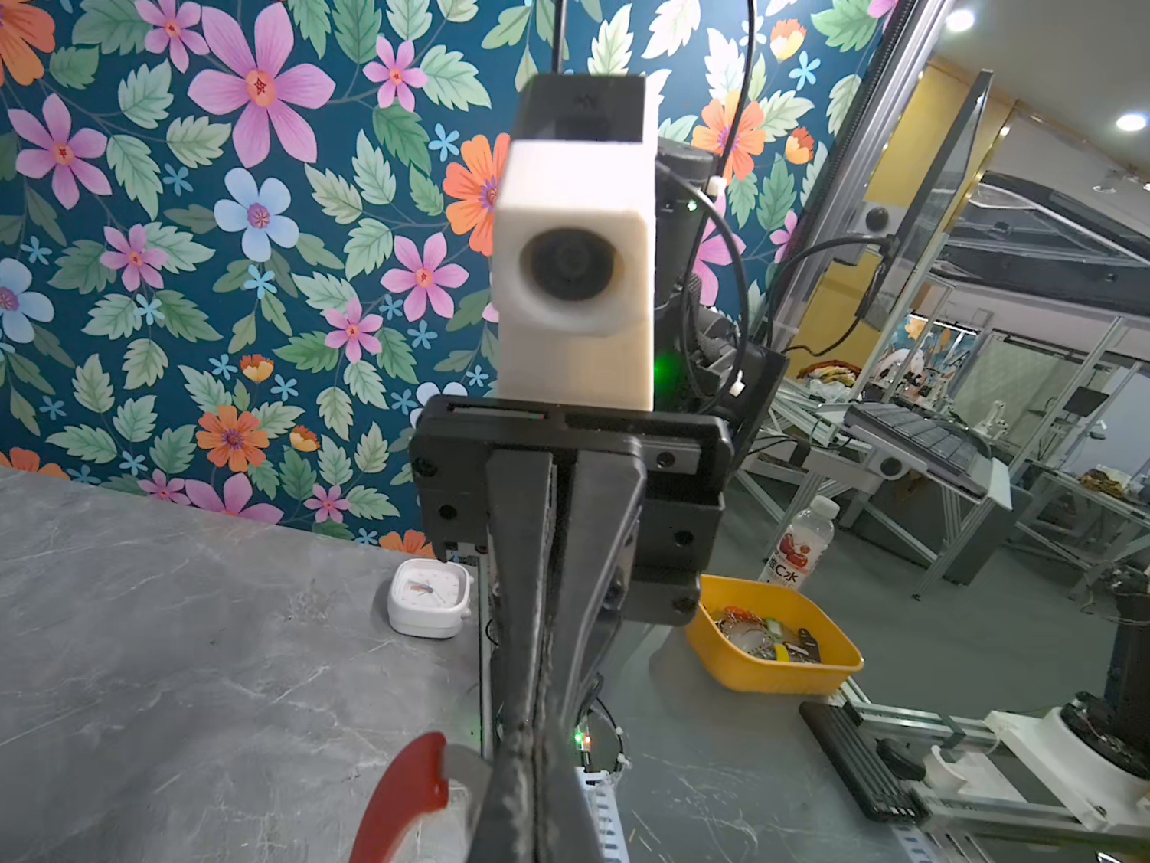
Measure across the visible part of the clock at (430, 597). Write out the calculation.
Physical span ≈ 9.3 cm
Edges: (388, 594), (469, 601)
Apparent span = √((469 - 388)² + (601 - 594)²) = 81 px
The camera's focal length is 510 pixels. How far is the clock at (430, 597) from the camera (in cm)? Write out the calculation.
Distance = focal length × physical span / apparent span = 510 × 9.3 / 81 = 58.6 cm
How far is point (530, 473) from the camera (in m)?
0.149
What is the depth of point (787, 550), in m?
0.857
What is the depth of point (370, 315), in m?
0.646
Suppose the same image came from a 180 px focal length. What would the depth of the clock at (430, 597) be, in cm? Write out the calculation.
Distance = focal length × physical span / apparent span = 180 × 9.3 / 81 = 20.7 cm
